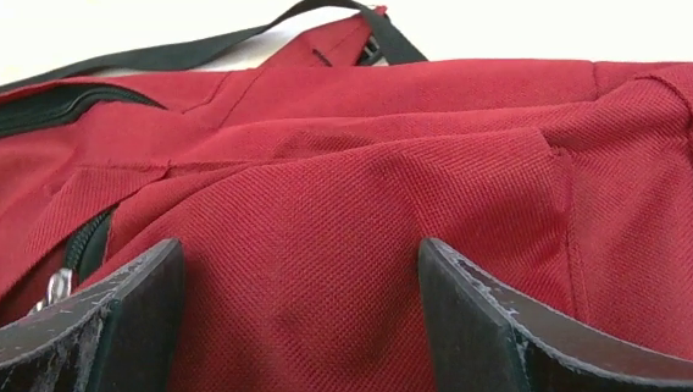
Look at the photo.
Is distance camera to pixel column 259, row 144 smaller than 9 cm?
no
What's the depth of pixel column 525, row 171 in this frame?
15.9 cm
quick q: pixel column 567, row 71 under 10 cm from the cam?
no
